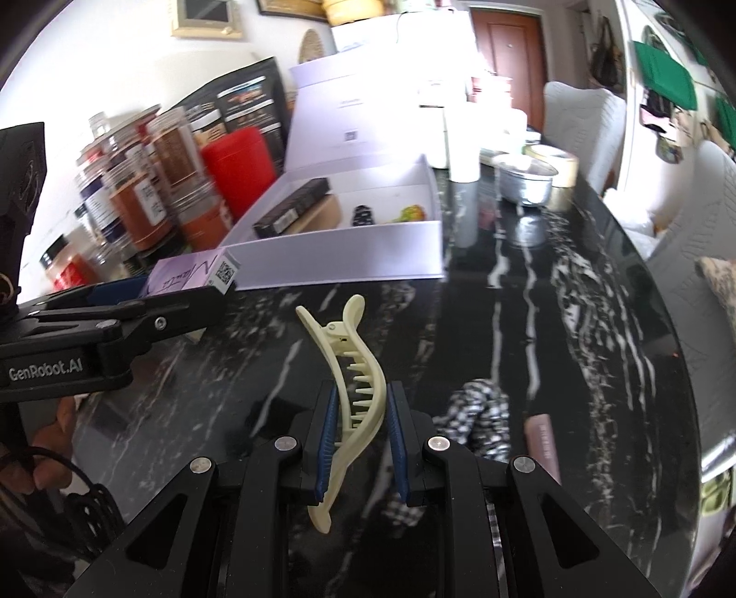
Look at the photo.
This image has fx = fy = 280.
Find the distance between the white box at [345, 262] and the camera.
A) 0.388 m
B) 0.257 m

B

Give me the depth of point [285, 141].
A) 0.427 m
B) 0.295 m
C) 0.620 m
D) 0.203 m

A

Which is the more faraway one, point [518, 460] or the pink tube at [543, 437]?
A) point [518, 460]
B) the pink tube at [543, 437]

B

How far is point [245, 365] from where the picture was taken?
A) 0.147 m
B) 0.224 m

B

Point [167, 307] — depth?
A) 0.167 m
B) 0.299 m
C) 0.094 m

C

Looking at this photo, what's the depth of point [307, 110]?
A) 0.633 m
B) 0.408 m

B

